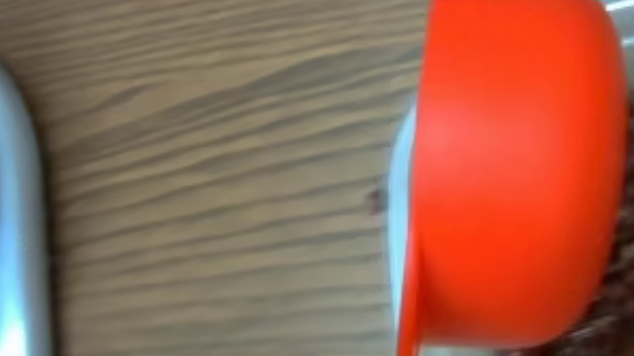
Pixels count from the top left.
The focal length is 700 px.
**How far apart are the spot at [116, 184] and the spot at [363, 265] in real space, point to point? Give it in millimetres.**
117 mm

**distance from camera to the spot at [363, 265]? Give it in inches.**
10 in

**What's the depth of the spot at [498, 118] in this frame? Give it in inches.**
4 in

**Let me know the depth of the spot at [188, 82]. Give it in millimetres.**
293 mm

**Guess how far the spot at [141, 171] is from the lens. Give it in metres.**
0.30 m

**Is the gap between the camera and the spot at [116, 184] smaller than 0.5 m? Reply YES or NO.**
YES

